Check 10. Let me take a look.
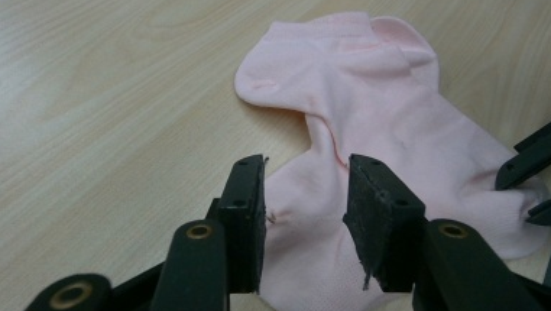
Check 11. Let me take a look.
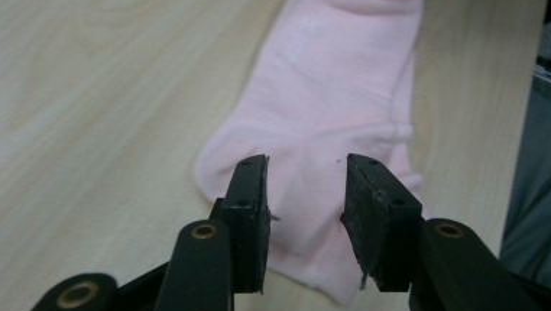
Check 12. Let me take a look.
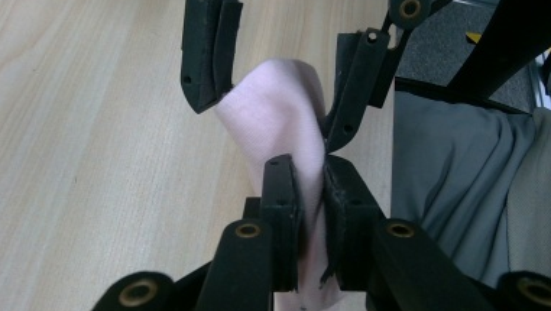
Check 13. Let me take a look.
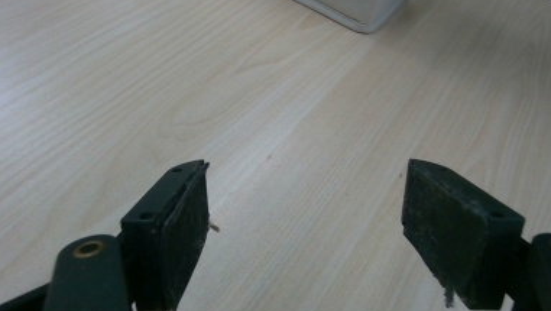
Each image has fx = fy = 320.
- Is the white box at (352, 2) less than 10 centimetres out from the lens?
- No
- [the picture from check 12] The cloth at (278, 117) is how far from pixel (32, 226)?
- Around 16.4 centimetres.
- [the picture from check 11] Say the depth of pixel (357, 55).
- Around 20.5 centimetres.
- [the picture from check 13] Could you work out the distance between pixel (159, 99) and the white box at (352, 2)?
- Roughly 19.1 centimetres.
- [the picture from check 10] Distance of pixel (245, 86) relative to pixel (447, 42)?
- I'd say 14.5 centimetres.
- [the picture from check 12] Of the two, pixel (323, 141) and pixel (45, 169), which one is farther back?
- That's pixel (45, 169).
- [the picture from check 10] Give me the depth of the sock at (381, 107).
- Looks like 17.5 centimetres.
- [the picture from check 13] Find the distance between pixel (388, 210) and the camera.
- I'd estimate 20.6 centimetres.
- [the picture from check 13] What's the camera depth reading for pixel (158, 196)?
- I'd estimate 7.6 centimetres.
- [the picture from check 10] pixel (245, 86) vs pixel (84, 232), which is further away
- Pixel (245, 86), it's more distant.
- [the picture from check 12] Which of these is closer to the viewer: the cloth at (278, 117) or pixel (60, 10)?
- That's the cloth at (278, 117).
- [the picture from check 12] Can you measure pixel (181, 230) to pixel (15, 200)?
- I'd say 9.2 centimetres.
